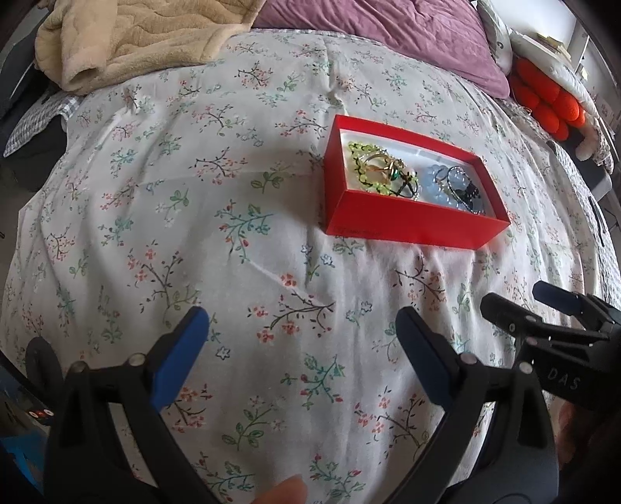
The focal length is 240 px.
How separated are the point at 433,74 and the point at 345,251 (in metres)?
0.444

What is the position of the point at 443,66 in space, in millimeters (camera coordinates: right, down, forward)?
(394, -489, 427)

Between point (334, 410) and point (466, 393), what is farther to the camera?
point (334, 410)

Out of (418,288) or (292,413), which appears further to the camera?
(418,288)

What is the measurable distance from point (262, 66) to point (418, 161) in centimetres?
26.9

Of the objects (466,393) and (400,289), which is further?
(400,289)

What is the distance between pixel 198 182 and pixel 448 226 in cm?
22.6

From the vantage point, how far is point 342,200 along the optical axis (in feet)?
0.513

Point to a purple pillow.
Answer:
[388, 27]

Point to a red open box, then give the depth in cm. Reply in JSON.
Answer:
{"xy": [408, 229], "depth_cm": 18.2}

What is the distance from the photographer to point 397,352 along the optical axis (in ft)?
0.519

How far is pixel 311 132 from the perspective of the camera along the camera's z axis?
0.793ft

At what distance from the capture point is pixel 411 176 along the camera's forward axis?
189 mm

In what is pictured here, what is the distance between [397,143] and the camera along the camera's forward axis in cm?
20.3

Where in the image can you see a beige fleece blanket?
[128,39]

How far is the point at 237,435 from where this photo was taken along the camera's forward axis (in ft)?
0.377

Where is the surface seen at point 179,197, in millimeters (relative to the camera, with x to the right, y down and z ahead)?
(-110, -43, 196)

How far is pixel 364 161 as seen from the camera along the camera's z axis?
0.186m

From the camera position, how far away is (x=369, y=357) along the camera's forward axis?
6.07 inches

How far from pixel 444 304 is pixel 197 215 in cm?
22.6
